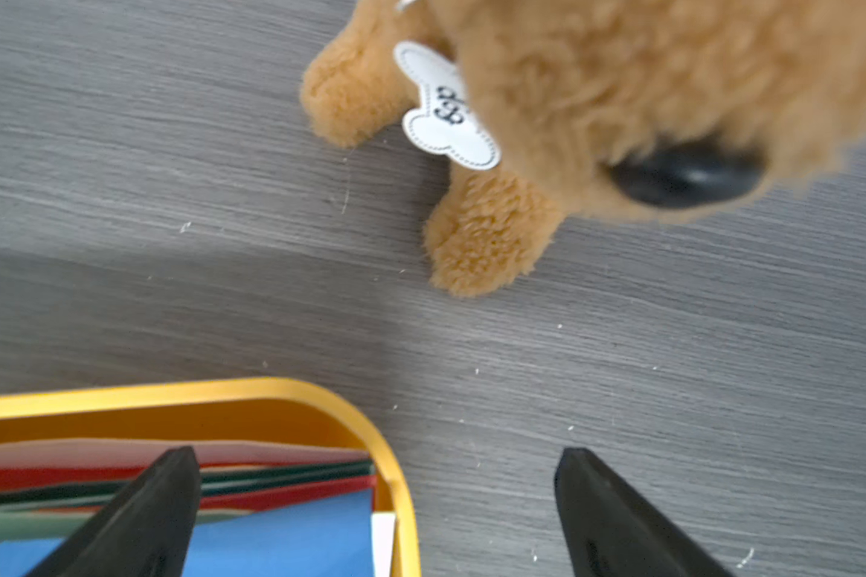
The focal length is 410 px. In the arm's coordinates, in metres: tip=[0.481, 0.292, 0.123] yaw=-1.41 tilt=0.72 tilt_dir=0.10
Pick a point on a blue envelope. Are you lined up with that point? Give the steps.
Blue envelope: pixel (291, 551)
Going straight down, the gripper lands at: (381, 406)
Offset right in the image ~ -0.027 m
Offset up in the image ~ -0.029 m
Image right, in the arm's axes = (cos(yaw), sin(yaw)) = (cos(-1.41), sin(-1.41)) = (0.160, -0.987)
Image up, in the arm's axes = (-sin(yaw), cos(yaw)) = (0.987, 0.160)
Move = offset right * image right + offset up * image up = -0.027 * (0.160, -0.987) + (-0.029) * (0.987, 0.160) = (-0.033, 0.022) m
New position = tip + move = (0.481, 0.292) + (-0.033, 0.022) = (0.448, 0.314) m
Length of the move = sqrt((-0.033)**2 + 0.022**2) = 0.040 m
Lined up (within 0.02 m)? 0.040 >= 0.02, so no
